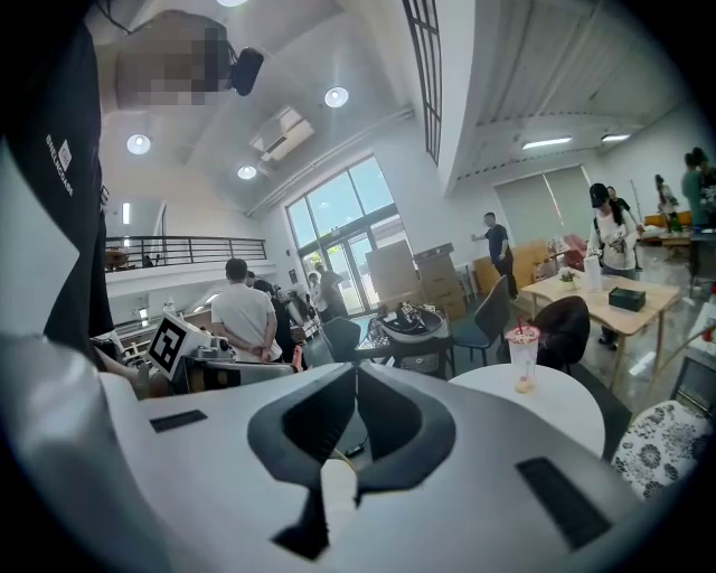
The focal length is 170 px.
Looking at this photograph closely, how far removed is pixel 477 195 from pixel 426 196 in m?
1.175

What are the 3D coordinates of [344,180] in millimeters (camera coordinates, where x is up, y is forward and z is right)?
(3007, 4618, -448)

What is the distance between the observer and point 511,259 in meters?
2.504

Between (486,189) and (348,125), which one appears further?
(348,125)

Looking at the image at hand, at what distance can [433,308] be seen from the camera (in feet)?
3.821

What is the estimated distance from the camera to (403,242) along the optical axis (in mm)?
2797

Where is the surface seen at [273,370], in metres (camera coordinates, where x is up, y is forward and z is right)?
(-0.102, 0.167, -0.097)

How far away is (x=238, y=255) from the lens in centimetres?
455.8

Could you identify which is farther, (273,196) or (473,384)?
(273,196)

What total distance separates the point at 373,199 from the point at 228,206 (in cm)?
454.3

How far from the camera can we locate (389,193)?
163.25 inches

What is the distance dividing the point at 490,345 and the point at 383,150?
191.89 inches

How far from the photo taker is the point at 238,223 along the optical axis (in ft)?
15.546

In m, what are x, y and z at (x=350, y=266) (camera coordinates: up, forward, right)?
(0.418, 4.917, -0.242)

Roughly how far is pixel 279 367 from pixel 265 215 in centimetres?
665.0

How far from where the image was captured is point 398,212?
3.951 m

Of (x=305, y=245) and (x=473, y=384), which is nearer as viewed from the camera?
(x=473, y=384)

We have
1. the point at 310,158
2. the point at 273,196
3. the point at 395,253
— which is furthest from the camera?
the point at 273,196

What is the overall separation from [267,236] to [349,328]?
5.380m

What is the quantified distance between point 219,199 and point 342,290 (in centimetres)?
488.0

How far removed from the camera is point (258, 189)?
4.820 meters

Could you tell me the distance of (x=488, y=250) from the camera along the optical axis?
10.506 ft

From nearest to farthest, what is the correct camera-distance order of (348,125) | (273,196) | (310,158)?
1. (348,125)
2. (310,158)
3. (273,196)
